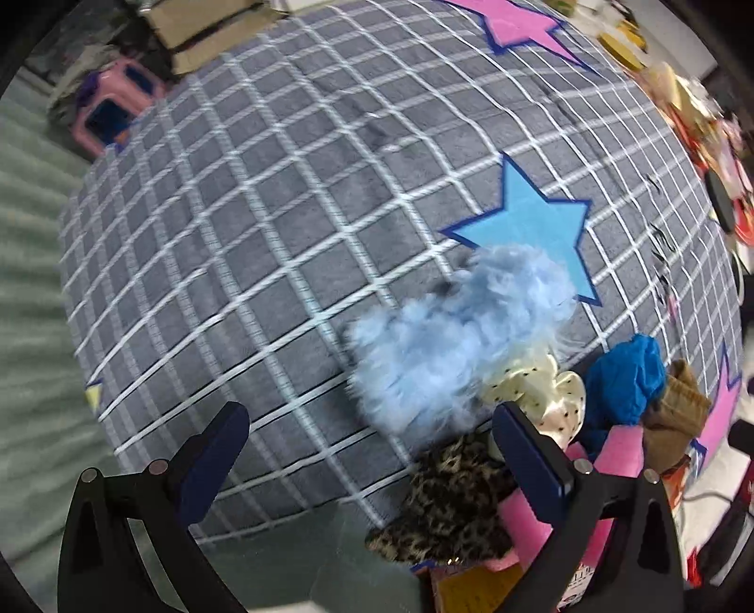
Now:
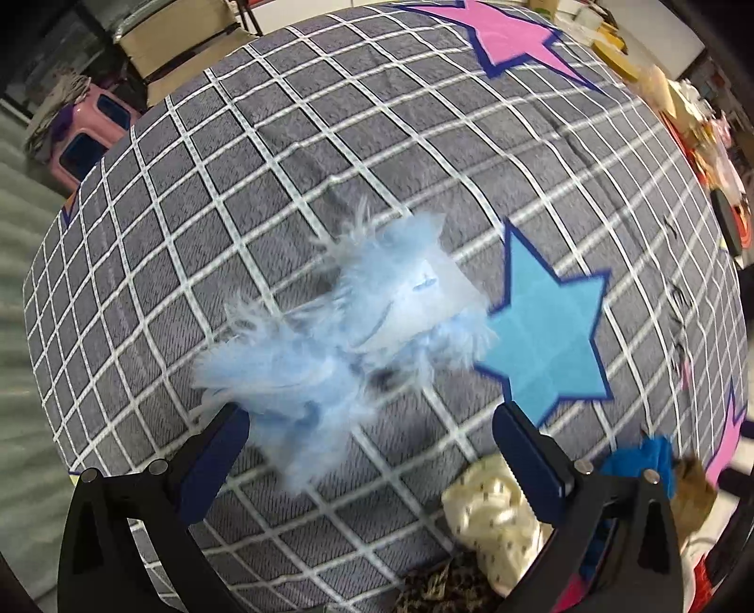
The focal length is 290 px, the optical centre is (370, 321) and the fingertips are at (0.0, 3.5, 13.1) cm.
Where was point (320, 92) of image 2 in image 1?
[360, 57]
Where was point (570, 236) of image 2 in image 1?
[555, 170]
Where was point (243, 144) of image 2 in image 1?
[298, 90]
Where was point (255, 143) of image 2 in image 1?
[308, 89]
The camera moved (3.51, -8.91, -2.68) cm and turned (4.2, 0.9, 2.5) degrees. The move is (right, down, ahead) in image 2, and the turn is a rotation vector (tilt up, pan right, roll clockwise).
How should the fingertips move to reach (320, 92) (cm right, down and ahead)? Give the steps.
Same point in image 1: (360, 57)
Lens distortion: too large to triangulate
Depth by eye: about 17.6 cm
Right of the camera: about -4.0 cm
Down from the camera: about -18.4 cm
Offset = (right, down, depth) - fingertips = (-4.0, -18.4, 17.6) - (0.0, 3.5, 13.1) = (-4.0, -21.9, 4.5) cm
Would closing now pinch that exact spot? no
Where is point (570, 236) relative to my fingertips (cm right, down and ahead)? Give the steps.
Same point in image 1: (555, 170)
Lens distortion: too large to triangulate
Depth by eye: about 16.2 cm
Right of the camera: about 14.1 cm
Down from the camera: about -6.1 cm
Offset = (right, down, depth) - fingertips = (14.1, -6.1, 16.2) - (0.0, 3.5, 13.1) = (14.1, -9.6, 3.1) cm
Would closing now pinch that exact spot? no
